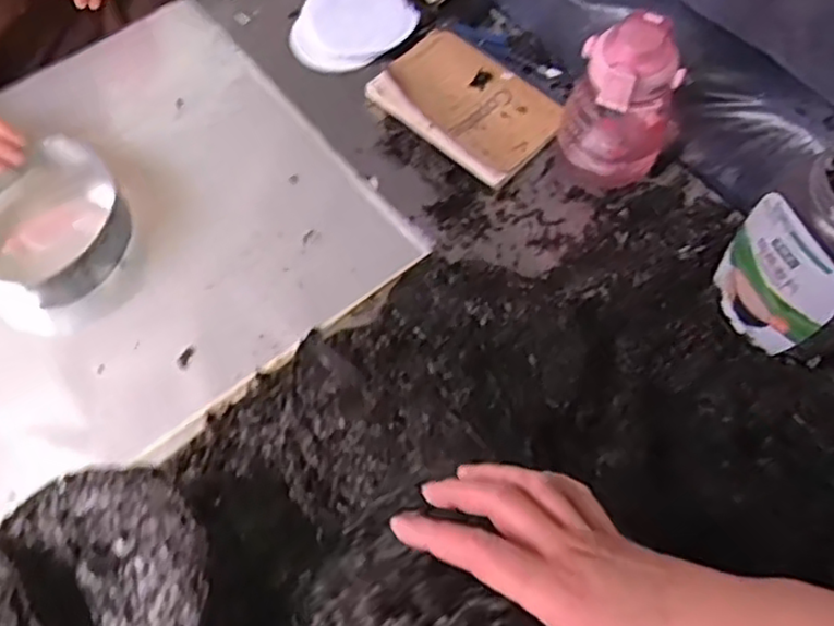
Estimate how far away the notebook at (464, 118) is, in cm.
91.9
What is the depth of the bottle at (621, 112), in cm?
80.1
